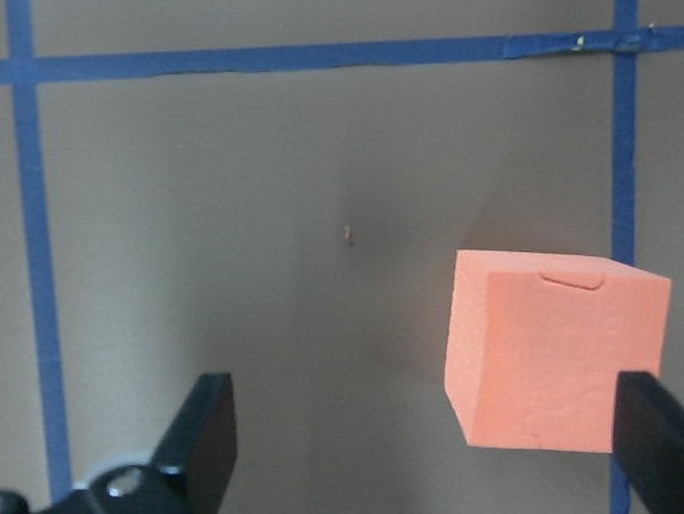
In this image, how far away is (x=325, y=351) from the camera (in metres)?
0.269

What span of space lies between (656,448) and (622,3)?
19.6cm

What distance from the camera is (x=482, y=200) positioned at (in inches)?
10.19

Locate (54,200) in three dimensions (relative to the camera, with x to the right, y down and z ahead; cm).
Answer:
(-11.6, -2.3, 26.3)

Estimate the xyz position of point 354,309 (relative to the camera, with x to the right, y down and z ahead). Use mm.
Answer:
(5, 22, 266)

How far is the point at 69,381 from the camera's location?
0.894 ft

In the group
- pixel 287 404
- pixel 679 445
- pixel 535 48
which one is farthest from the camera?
pixel 287 404

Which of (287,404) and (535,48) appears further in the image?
(287,404)

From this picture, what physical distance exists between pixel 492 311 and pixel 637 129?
112mm

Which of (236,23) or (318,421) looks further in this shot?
(318,421)

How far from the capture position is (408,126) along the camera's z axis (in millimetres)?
256

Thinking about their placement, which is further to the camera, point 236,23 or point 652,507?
point 236,23

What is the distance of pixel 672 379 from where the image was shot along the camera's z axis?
267 mm

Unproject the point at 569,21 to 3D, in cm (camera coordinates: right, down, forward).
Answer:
(9.2, -9.5, 24.8)

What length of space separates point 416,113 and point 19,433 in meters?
0.213

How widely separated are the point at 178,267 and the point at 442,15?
0.487 feet

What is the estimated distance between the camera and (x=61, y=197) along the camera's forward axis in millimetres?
263

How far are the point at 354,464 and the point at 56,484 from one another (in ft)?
0.416

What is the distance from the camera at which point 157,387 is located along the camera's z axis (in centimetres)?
27.2

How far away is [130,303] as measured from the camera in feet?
0.878

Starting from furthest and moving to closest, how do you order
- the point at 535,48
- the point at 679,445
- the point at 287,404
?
the point at 287,404
the point at 535,48
the point at 679,445

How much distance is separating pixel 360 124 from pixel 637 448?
16.6cm

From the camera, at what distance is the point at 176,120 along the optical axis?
0.844 ft
